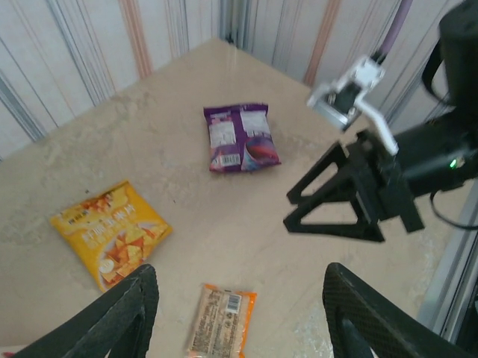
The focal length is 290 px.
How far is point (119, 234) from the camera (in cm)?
45.1
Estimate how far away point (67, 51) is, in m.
0.514
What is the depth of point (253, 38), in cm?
80.1
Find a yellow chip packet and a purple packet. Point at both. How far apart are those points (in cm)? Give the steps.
Yellow chip packet: pixel (108, 233), depth ≈ 45.1 cm
Purple packet: pixel (240, 136), depth ≈ 55.6 cm
Gap in the image plane ≈ 26.6 cm
Depth gap = 55.6 − 45.1 = 10.5 cm
Distance = √(gap in the image plane² + depth gap²) = √(26.6² + 10.5²) = 28.6 cm
